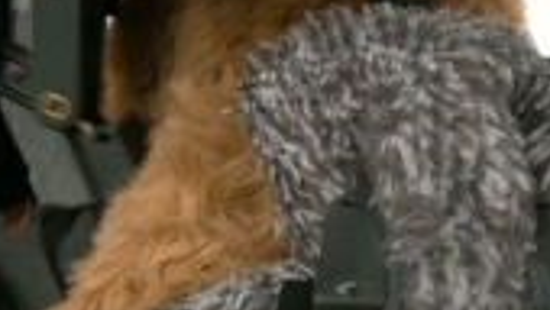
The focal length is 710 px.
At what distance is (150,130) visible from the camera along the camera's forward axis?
18.8 centimetres

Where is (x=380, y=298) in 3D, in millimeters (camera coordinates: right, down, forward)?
(11, 15, 74)

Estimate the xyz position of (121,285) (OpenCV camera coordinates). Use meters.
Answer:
(-0.030, 0.026, 0.144)

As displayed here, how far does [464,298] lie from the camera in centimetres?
7.4

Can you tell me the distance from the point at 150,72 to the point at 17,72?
41 millimetres

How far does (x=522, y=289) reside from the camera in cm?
7.6

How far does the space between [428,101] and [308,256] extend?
0.030 m

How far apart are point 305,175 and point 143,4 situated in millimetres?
108

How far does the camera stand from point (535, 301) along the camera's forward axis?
0.250 ft

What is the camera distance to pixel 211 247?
0.472 feet

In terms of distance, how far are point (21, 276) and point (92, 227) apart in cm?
6.0

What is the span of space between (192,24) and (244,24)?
0.049ft

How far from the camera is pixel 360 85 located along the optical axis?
120 millimetres

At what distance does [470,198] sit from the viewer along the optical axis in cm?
8.5

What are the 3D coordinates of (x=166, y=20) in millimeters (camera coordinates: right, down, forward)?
(-28, -36, 198)

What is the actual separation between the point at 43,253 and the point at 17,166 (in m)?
0.164

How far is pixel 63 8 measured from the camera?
157 millimetres

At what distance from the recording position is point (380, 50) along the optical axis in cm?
12.8
